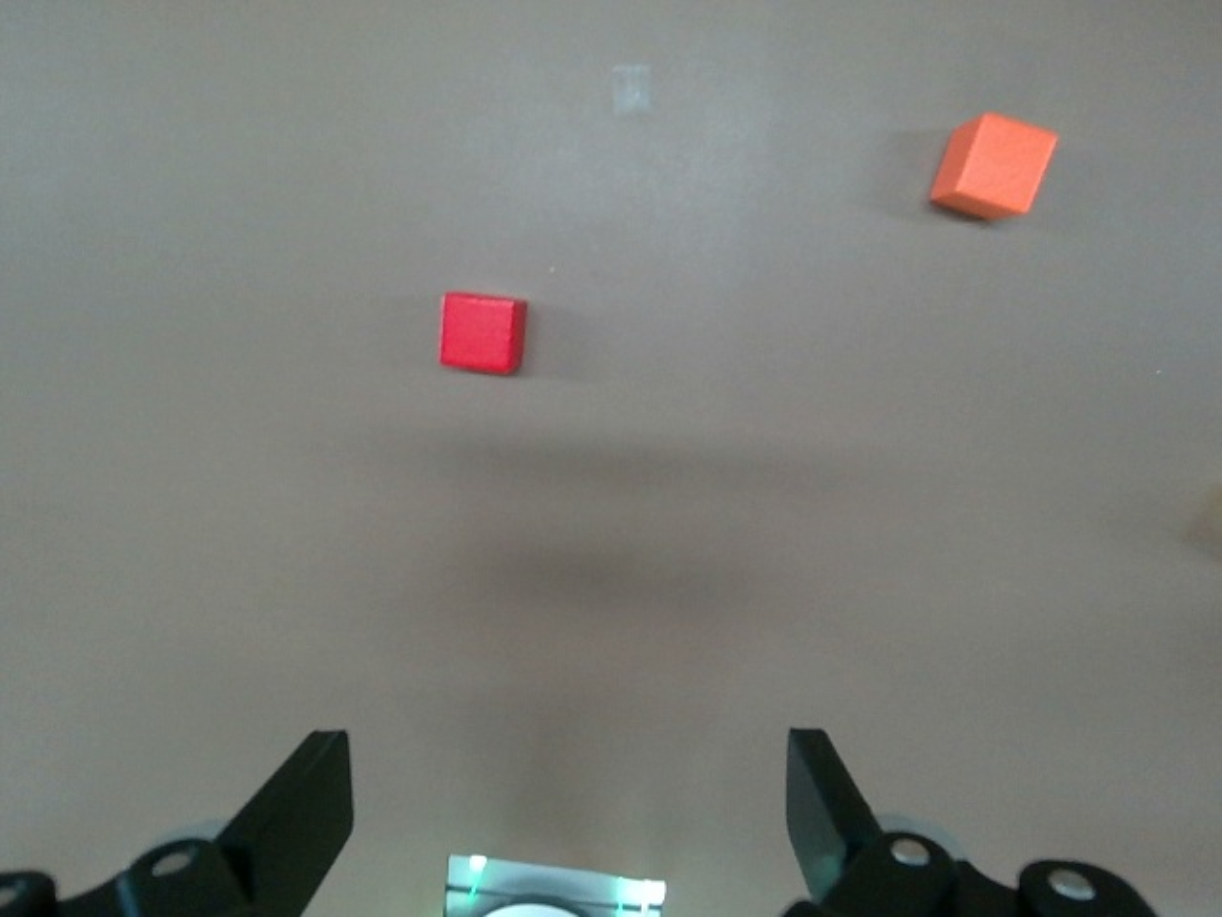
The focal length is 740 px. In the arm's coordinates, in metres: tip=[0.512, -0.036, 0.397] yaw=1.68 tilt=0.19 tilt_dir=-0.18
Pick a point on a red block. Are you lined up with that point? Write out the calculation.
Red block: at (482, 325)
Going straight down, the gripper lands at: (632, 403)
Error right in the image ~ -0.099 m
Error up in the image ~ 0.063 m
Image right, in the arm's axes = (cos(yaw), sin(yaw)) = (cos(1.68), sin(1.68)) = (-0.109, 0.994)
Image up, in the arm's axes = (-sin(yaw), cos(yaw)) = (-0.994, -0.109)
Move = error right * image right + error up * image up = -0.099 * (-0.109, 0.994) + 0.063 * (-0.994, -0.109) = (-0.052, -0.105) m
New position = tip + move = (0.512, -0.036) + (-0.052, -0.105) = (0.460, -0.141) m
Distance to move = sqrt((-0.052)**2 + (-0.105)**2) = 0.117 m
Lined up (within 0.02 m)? 0.117 >= 0.02, so no
